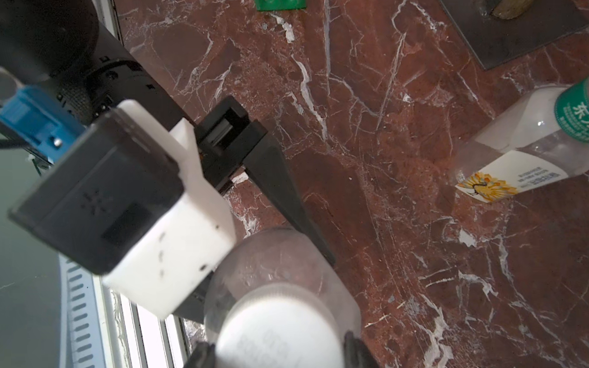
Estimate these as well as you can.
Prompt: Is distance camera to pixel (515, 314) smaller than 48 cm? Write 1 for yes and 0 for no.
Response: 1

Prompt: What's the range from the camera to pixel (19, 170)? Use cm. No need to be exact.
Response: Approximately 41 cm.

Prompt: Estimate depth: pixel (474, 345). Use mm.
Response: Approximately 335 mm.

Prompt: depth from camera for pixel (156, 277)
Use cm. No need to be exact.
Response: Approximately 11 cm.

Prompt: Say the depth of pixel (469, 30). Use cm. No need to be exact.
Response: Approximately 41 cm.

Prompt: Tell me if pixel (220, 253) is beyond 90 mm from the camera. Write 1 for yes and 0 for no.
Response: 1

